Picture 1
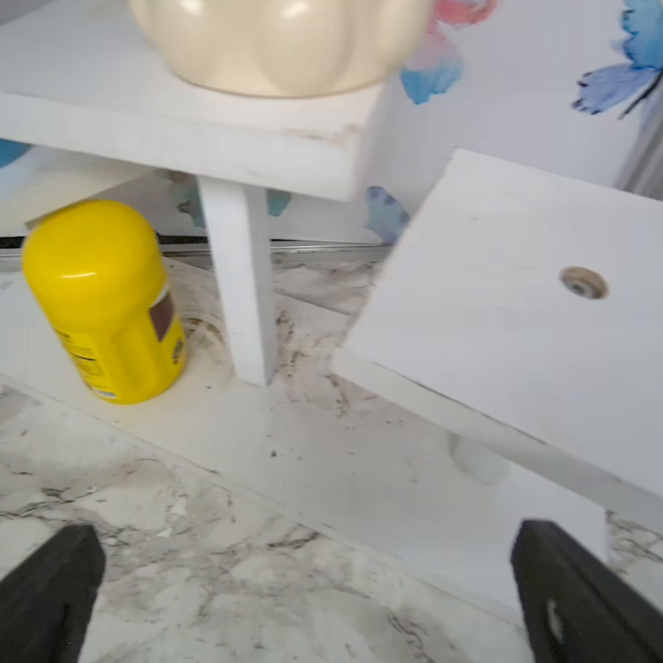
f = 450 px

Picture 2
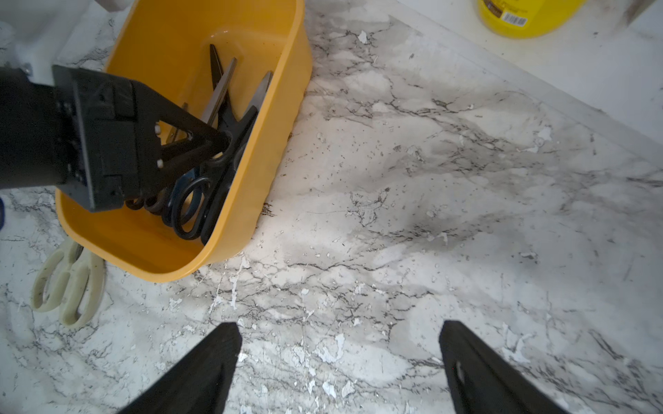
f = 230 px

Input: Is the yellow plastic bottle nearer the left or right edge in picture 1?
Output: left
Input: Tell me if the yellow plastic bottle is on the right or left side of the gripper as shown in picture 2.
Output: right
